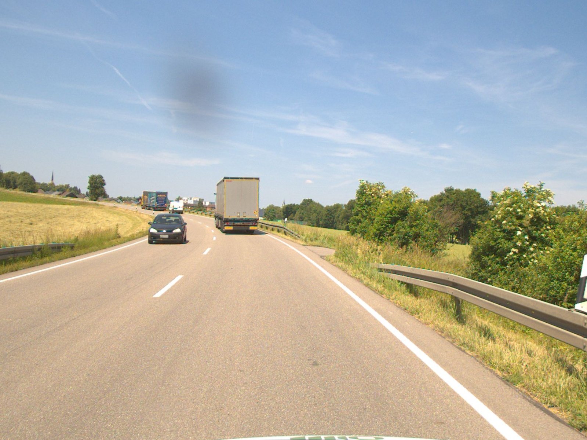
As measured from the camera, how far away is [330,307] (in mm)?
10105

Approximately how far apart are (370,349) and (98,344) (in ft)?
10.5

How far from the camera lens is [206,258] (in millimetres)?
20775

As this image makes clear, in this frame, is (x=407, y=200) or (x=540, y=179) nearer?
(x=540, y=179)

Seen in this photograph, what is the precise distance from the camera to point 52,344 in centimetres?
717

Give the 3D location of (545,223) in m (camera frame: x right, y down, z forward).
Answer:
(8.10, 0.10, 18.89)

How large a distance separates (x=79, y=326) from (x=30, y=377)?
2.61 meters

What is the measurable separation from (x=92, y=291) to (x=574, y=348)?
9.14 m

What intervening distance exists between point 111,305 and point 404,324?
4936mm

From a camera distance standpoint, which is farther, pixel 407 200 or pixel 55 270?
pixel 407 200

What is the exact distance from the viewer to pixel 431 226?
2941cm

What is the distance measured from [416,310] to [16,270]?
38.4ft

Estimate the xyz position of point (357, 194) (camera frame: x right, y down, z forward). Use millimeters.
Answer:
(3963, -1498, 36854)

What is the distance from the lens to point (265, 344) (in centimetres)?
716

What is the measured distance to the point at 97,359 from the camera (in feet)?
20.8

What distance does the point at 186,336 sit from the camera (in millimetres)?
7550

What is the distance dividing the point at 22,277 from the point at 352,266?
28.4ft

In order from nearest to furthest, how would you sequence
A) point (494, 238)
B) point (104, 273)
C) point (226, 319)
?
point (226, 319)
point (104, 273)
point (494, 238)

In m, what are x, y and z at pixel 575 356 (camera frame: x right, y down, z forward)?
(2.76, 1.28, 5.76)

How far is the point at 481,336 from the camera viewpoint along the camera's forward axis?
722 centimetres

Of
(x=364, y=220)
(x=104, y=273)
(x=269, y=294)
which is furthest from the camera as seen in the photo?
(x=364, y=220)

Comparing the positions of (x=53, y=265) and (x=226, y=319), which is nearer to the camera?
(x=226, y=319)

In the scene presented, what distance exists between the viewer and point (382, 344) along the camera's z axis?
7.13m
